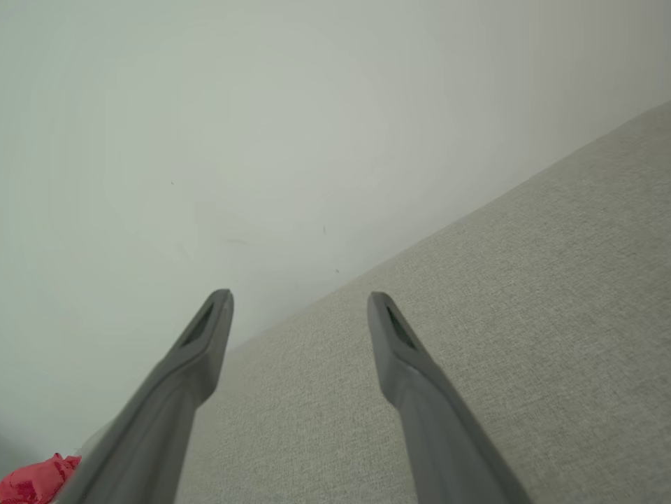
farther from viewpoint pixel (539, 110) vs pixel (130, 341) = pixel (130, 341)
deeper object, pixel (12, 331) vs pixel (321, 128) = pixel (12, 331)
pixel (281, 311) observed depth = 28.9 in
camera depth of pixel (620, 105) = 23.2 in
range pixel (12, 331) to pixel (130, 341) = 11.4 in
camera-to-pixel (117, 334) distance = 29.3 in
